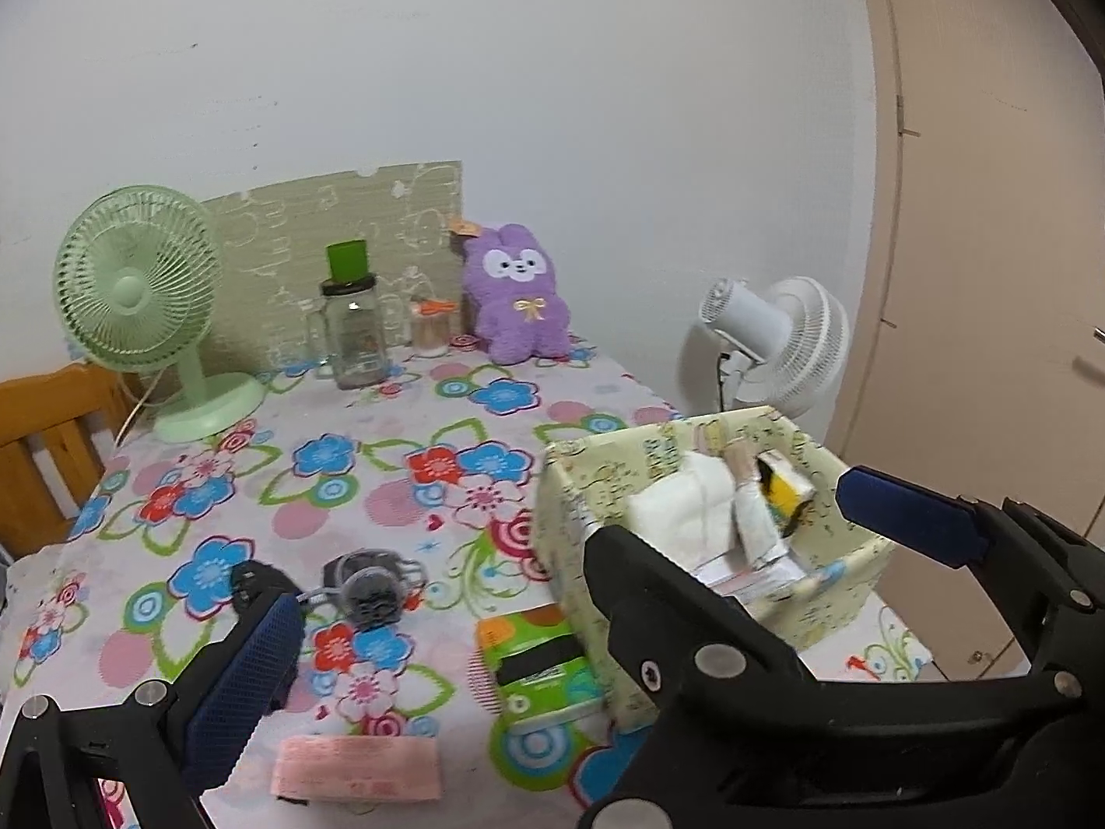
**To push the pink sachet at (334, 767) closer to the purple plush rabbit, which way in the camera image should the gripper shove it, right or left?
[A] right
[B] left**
A

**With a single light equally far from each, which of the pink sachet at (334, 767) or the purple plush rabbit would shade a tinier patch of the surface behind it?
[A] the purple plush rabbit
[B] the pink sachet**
B

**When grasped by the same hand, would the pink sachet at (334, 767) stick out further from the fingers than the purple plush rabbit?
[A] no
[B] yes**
A

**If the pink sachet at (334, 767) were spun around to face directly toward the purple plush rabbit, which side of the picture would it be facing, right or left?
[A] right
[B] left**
A

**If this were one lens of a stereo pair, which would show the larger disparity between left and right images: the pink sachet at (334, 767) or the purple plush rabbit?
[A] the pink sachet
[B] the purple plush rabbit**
A

